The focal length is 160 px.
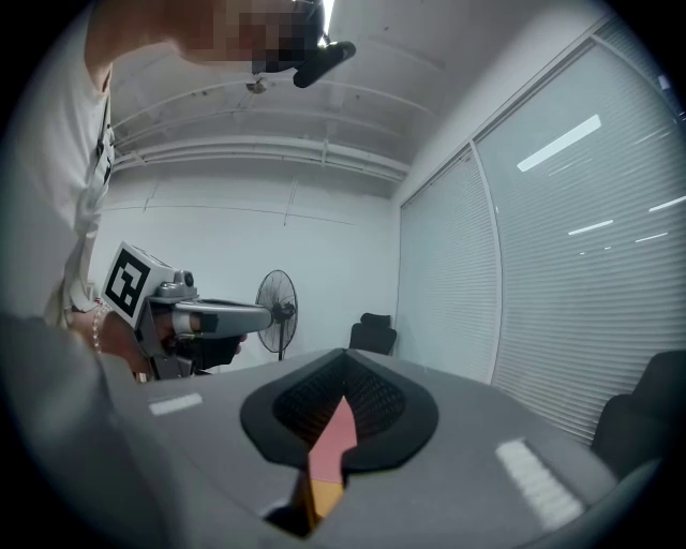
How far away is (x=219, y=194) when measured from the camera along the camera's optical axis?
178.6 centimetres

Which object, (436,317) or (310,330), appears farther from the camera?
(310,330)

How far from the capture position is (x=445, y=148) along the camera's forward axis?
41.75 inches

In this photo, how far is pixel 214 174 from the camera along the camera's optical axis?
1.800m

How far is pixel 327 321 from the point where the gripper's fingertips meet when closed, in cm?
181.5

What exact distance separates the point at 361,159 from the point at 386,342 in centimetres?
201.7

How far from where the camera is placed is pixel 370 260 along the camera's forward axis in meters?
2.015

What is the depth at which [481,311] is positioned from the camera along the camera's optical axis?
744mm

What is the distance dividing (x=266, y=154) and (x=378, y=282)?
6.878 ft

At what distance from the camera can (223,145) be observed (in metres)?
1.377

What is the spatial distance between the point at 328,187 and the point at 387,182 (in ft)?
2.980

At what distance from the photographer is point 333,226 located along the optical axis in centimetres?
199.9

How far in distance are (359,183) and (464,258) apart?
180.0 centimetres

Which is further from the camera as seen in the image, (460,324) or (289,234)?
(289,234)

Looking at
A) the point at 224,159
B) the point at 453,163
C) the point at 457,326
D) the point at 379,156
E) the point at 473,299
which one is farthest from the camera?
the point at 224,159

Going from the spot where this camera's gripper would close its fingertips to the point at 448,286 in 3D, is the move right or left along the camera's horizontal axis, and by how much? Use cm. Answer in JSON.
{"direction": "right", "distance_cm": 74.3}

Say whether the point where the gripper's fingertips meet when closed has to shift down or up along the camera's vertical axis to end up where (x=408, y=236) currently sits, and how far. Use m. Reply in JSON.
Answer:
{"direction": "up", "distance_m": 0.430}

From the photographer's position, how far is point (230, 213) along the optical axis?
179.3 cm

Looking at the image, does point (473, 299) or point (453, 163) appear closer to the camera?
point (473, 299)

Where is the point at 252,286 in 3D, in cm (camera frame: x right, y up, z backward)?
(-108.1, -17.8, -173.9)

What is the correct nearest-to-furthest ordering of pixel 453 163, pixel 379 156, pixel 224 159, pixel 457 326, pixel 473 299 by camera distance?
pixel 473 299 < pixel 457 326 < pixel 453 163 < pixel 379 156 < pixel 224 159

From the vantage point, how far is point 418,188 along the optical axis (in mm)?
1457

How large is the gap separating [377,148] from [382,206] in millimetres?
872

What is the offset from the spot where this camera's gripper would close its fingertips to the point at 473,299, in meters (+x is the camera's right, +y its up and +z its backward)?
(0.775, -0.116, -0.709)

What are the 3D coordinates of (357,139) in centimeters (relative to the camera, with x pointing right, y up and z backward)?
(17.8, 188.5, -194.0)

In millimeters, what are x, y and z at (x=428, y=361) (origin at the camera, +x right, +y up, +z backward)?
(651, -707, -1091)

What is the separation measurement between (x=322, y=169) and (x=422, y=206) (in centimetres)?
151.2
